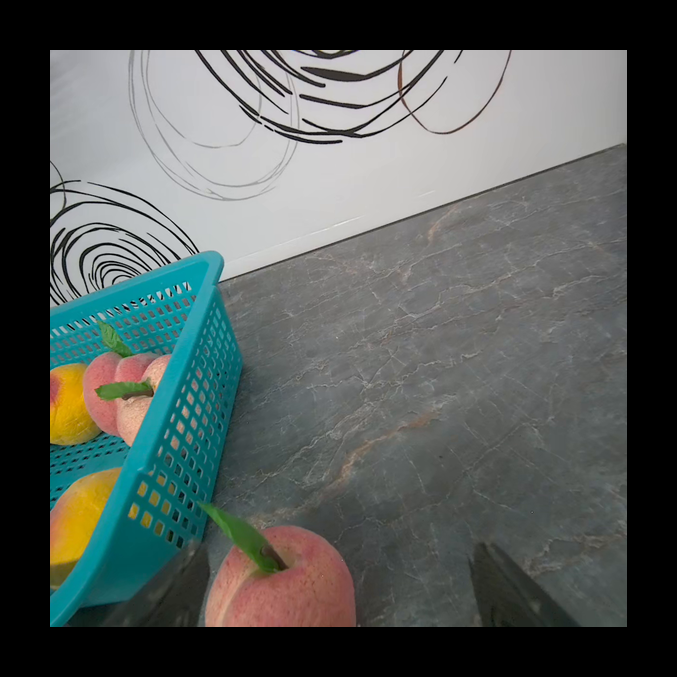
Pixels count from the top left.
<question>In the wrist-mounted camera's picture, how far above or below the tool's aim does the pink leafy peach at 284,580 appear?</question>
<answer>I'd say 6.6cm down.</answer>
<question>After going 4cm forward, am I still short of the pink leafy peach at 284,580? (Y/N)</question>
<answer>N</answer>
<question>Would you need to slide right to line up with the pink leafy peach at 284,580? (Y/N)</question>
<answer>N</answer>
